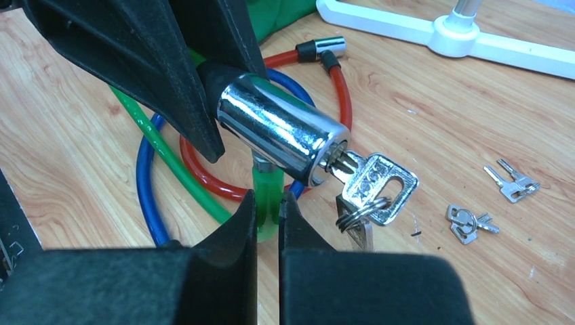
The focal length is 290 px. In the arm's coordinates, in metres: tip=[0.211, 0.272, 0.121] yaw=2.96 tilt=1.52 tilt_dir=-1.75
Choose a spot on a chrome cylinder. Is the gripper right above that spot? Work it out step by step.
Chrome cylinder: pixel (284, 128)
Where the gripper would land: (273, 198)
Gap right in the image ≈ 0.004 m
Gap up in the image ≈ -0.018 m (measured parallel to the ground, though from here the point appears above the landing spot)
Image right, in the arm's axes = (cos(yaw), sin(yaw)) = (cos(2.96), sin(2.96)) = (-0.984, 0.181)
Image up, in the arm's axes = (-sin(yaw), cos(yaw)) = (-0.181, -0.984)
Move = gap right × image right + gap up × image up = 0.004 × (-0.984, 0.181) + (-0.018) × (-0.181, -0.984) = (-0.001, 0.018) m
New position = tip + move = (0.211, 0.272) + (-0.001, 0.018) = (0.210, 0.290) m
Distance to move = √((-0.001)² + 0.018²) = 0.018 m
Lined up (within 0.02 m)? 0.018 < 0.02, so yes
